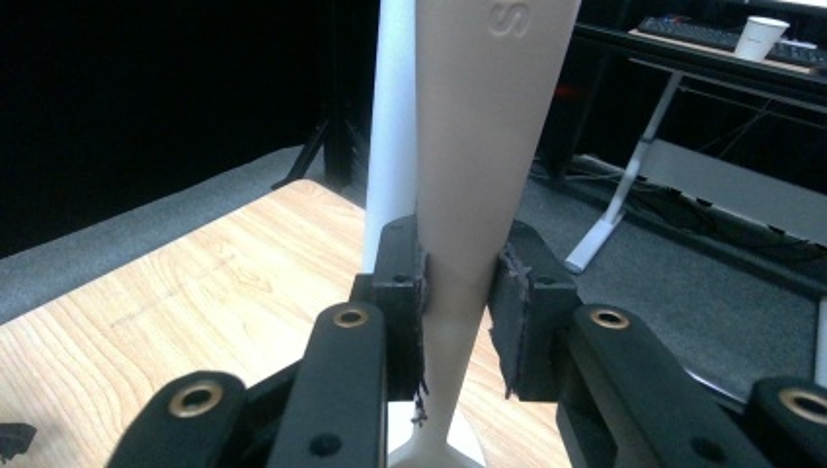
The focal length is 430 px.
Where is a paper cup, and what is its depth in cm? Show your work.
Position in the image: (761, 34)
Edges: (743, 31), (773, 44)
Span in pixels = √((773 − 743)² + (44 − 31)²) = 33 px
Real span ≈ 6.7 cm
Depth = focal length × real span ÷ span in pixels = 430 × 6.7 ÷ 33 = 87.3 cm
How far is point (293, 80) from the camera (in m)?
1.62
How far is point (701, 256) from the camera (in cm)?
166.6
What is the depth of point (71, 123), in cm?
114.3
